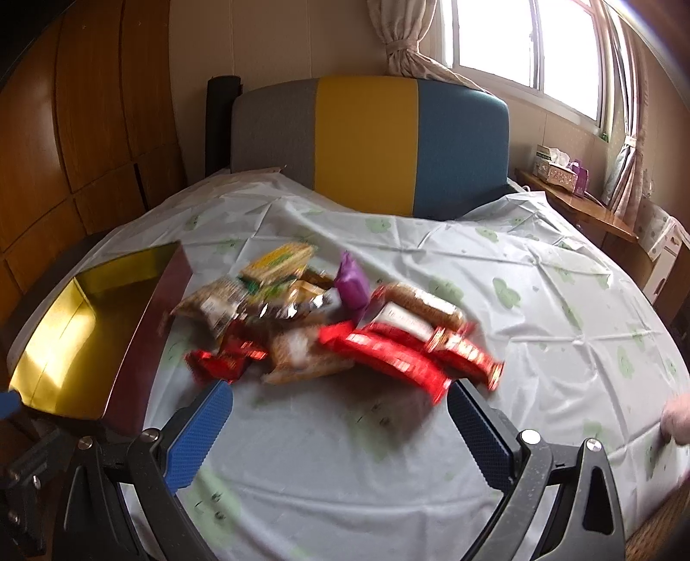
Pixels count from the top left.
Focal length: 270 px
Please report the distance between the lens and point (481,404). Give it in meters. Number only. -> 0.081
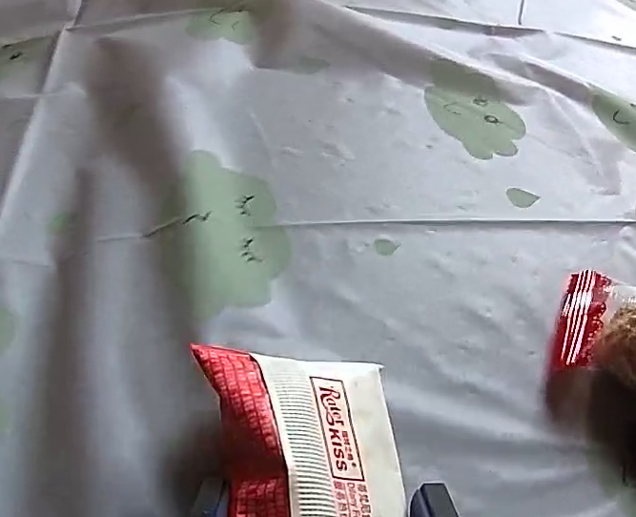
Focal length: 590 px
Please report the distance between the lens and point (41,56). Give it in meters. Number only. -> 0.277
